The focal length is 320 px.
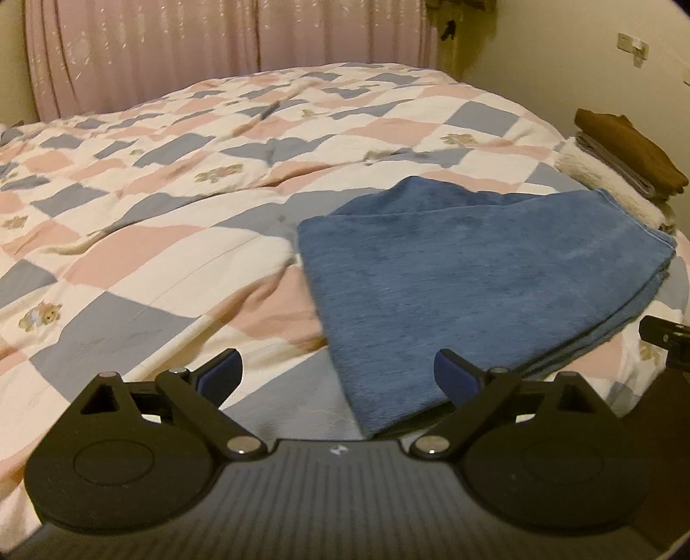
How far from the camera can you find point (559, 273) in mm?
275

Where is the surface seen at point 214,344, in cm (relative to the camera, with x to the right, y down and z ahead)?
(-10.2, 5.8, 24.6)

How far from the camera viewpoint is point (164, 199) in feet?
1.43

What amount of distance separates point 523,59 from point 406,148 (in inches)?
67.31

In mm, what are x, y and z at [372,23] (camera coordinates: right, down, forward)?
(209, -1569, 1544)

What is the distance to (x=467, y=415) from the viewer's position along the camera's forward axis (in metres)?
0.07

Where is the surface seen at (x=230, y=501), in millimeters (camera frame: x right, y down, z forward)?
(-19, 39, 43)

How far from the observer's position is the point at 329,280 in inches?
10.63

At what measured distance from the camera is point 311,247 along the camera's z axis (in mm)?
299

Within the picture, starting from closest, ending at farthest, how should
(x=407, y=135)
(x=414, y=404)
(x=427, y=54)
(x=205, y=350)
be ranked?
(x=414, y=404)
(x=205, y=350)
(x=407, y=135)
(x=427, y=54)

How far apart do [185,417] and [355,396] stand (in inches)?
5.47

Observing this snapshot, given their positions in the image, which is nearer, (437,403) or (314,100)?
(437,403)

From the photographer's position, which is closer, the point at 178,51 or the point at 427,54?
the point at 178,51

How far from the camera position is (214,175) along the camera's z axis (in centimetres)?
47.2

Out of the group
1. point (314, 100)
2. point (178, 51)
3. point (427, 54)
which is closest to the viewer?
point (314, 100)

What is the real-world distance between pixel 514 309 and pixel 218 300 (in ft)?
0.83

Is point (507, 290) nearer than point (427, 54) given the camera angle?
Yes

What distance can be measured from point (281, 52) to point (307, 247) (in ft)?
5.89

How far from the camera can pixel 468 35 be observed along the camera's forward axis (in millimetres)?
1627

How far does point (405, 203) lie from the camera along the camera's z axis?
34.7 centimetres

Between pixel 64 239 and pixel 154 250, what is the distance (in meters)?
0.23

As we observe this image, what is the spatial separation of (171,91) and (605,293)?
206.7 centimetres

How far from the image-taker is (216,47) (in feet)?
4.56
